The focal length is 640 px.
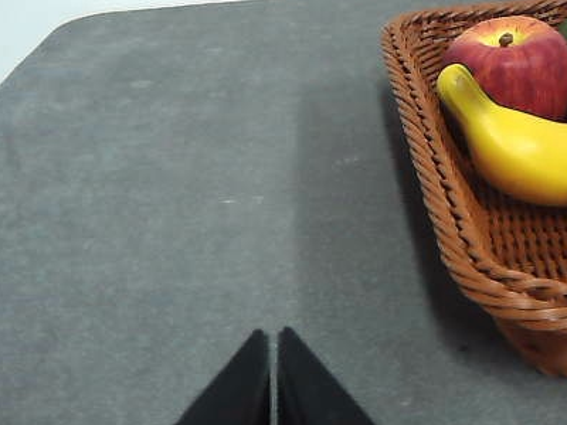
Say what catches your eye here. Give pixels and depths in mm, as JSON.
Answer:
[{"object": "red apple", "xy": [512, 64], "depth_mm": 324}]

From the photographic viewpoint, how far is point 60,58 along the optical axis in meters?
0.607

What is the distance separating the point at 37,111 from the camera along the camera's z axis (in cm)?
50.0

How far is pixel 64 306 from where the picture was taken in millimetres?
310

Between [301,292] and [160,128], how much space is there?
0.206 m

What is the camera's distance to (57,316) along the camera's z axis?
0.305 meters

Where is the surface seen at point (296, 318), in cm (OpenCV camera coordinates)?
(0.6, 4.8, 29.1)

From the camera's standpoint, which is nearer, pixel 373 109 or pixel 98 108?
pixel 373 109

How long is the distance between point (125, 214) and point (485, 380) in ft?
0.708

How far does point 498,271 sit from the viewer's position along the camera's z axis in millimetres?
212

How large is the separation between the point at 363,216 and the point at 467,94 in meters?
0.092

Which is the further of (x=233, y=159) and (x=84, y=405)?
(x=233, y=159)

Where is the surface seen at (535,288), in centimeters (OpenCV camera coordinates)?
(7.9, 2.4, 20.6)

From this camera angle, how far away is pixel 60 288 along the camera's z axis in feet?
1.055

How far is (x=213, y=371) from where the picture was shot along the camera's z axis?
0.270m

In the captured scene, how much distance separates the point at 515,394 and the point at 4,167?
0.343 metres

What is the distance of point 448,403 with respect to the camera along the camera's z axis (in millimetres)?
248

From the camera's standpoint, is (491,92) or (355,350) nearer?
(355,350)
